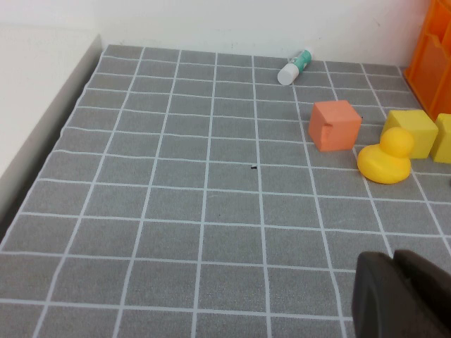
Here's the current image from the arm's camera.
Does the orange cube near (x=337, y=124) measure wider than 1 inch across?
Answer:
yes
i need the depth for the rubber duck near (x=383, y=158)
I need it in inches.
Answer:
16.7 inches
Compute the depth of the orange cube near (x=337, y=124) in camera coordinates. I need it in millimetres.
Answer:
455 millimetres
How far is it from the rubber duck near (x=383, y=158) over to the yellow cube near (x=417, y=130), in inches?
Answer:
2.0 inches
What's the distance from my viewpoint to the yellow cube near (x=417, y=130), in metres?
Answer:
0.439 metres
